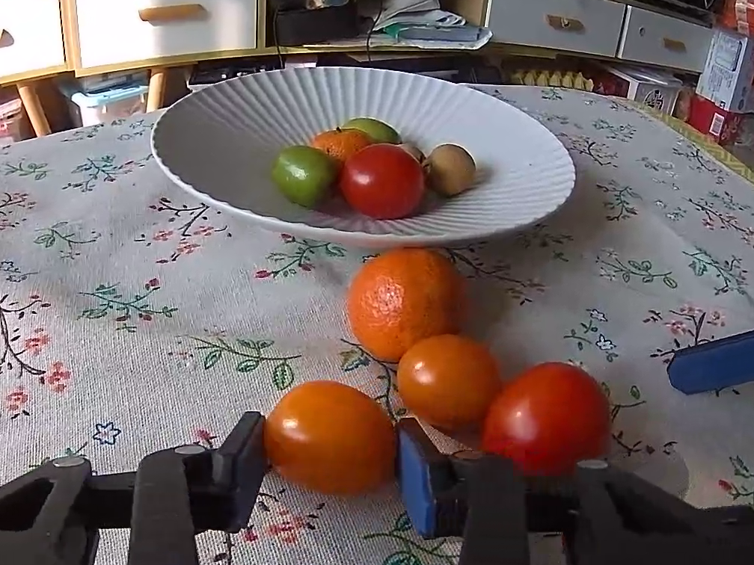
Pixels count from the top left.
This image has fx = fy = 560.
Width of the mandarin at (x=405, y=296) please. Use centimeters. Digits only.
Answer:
4.1
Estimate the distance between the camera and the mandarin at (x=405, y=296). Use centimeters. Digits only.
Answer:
17.8
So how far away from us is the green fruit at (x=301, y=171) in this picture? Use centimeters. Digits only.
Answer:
24.7
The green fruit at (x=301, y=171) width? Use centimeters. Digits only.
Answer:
2.8
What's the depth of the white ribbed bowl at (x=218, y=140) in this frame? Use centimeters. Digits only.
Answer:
27.7
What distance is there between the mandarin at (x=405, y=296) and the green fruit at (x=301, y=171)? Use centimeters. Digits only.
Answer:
9.6
